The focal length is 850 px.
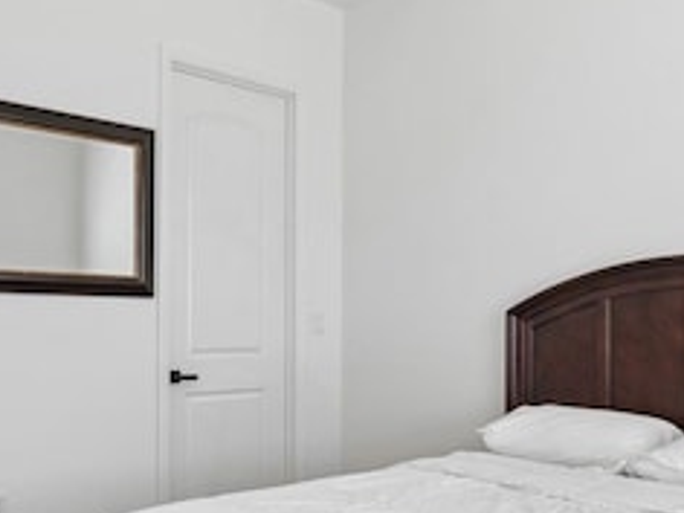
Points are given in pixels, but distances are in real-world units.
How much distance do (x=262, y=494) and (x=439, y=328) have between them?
175cm

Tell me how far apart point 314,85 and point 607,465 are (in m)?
2.46

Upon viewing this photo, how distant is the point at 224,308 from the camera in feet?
12.9

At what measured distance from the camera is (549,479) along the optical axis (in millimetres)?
2503

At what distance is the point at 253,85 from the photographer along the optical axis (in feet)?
13.4

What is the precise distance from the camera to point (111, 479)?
3411 millimetres

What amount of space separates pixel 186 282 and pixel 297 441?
1.00 metres

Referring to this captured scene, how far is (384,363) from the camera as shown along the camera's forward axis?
13.5 ft

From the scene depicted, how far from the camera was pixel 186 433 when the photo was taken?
148 inches

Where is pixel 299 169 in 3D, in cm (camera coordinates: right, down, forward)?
(-20, -42, 424)

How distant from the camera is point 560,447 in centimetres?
282

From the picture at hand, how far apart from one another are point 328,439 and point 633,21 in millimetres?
2385

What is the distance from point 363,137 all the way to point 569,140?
1221 mm

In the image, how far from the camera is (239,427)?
394cm

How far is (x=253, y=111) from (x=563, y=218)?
5.26ft

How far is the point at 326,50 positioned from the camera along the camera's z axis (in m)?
4.40

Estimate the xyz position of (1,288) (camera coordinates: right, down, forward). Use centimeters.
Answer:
(-126, 13, 315)

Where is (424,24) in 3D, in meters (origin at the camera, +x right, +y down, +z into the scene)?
(0.39, -1.06, 4.03)
